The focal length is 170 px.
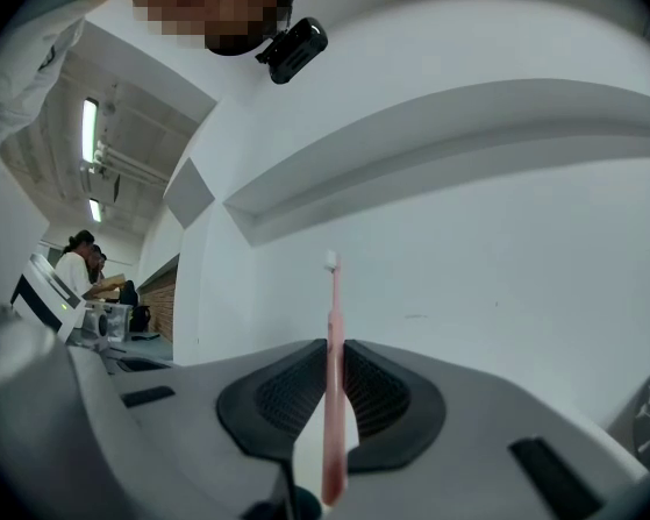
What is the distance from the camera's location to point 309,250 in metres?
0.523

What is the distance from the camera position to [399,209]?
0.401m

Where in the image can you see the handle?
(335,315)

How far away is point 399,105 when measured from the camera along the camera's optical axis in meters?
0.274

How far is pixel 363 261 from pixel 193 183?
26.93 inches

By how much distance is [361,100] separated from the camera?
324 millimetres

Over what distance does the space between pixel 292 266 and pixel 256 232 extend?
0.265 metres

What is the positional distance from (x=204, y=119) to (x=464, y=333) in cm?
143.6

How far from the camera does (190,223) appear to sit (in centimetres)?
69.7

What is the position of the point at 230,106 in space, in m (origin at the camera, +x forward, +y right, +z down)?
(0.642, -0.475, -0.752)

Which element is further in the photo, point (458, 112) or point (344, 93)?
point (344, 93)

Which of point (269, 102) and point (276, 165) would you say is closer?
point (276, 165)

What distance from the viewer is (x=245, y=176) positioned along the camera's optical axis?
527 mm

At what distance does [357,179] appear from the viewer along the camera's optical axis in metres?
0.481

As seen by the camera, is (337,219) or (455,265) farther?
(337,219)

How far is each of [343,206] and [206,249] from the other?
0.467 metres

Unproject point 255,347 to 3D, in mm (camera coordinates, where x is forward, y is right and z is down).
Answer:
(571, -250, 310)

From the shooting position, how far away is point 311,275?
50.3 centimetres
